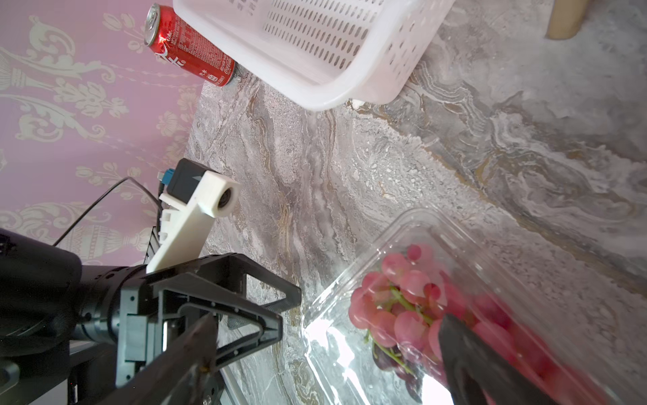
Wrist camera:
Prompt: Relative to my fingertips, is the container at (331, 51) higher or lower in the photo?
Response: Higher.

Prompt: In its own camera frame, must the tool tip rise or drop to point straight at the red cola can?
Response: Up.

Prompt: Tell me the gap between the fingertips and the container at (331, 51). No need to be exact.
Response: Roughly 0.26 m.

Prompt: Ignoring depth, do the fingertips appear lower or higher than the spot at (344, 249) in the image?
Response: Lower.

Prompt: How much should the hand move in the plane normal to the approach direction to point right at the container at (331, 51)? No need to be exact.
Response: Right by 0.01 m, up by 0.11 m.

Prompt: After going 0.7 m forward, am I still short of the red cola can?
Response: No.

